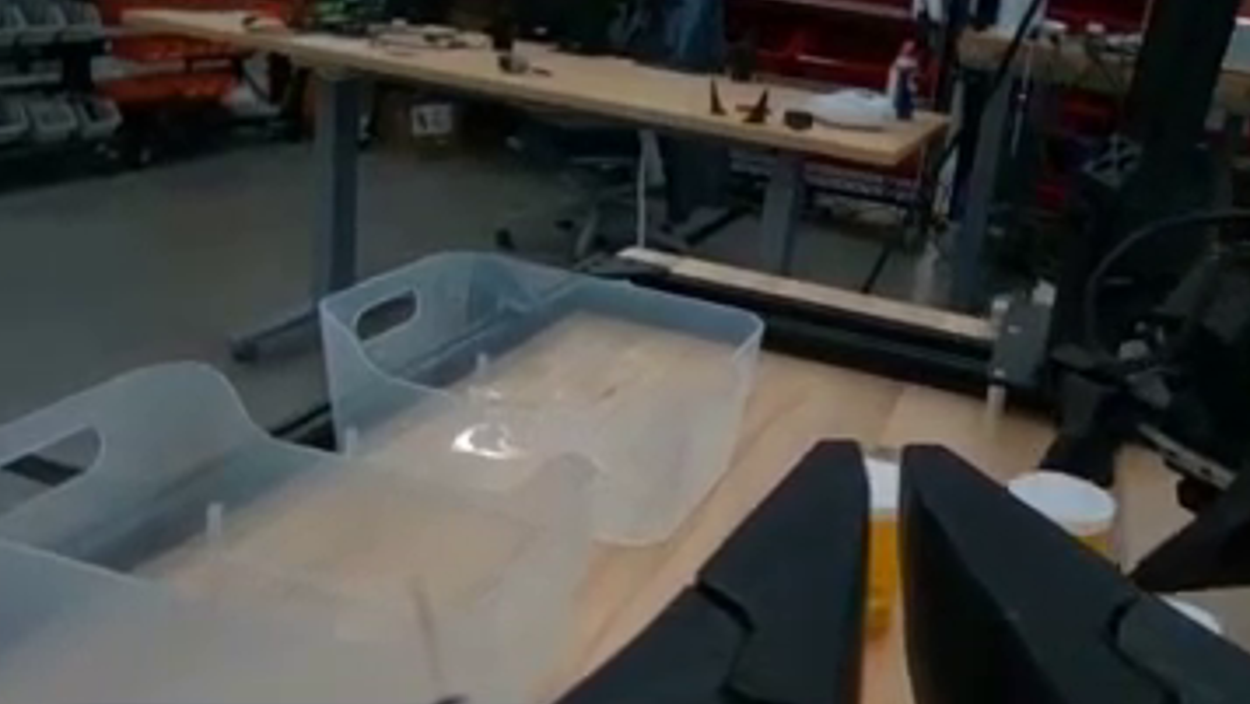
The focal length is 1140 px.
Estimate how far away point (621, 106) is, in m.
2.25
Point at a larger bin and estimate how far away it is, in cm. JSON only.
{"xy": [516, 362], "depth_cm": 71.5}
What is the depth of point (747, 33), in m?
3.74
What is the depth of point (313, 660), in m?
0.32
